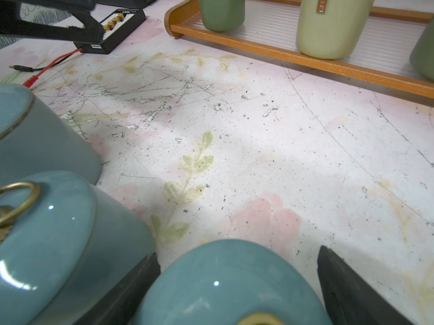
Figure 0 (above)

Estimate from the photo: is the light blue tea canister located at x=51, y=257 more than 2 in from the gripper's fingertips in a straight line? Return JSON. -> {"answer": true}
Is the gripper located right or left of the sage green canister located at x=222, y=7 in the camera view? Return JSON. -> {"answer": "right"}
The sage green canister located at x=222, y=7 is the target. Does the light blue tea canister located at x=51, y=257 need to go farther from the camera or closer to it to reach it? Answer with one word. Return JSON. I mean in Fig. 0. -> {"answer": "farther"}
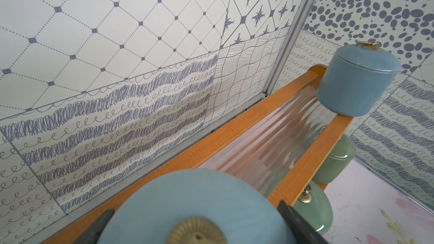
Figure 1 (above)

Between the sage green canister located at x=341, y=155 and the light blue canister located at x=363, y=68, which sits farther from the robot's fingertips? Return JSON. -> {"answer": "sage green canister"}
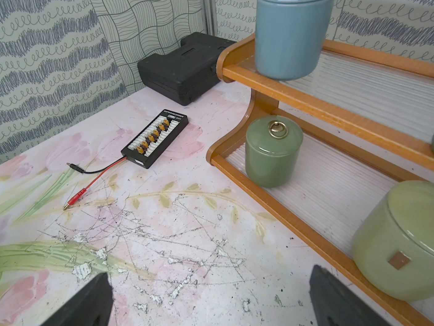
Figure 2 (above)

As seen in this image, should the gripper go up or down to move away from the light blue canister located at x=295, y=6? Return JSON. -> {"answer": "down"}
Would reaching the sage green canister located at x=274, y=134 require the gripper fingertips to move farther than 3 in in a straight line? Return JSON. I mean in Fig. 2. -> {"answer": true}
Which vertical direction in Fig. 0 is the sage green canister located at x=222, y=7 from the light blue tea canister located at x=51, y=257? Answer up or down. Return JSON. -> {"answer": "up"}
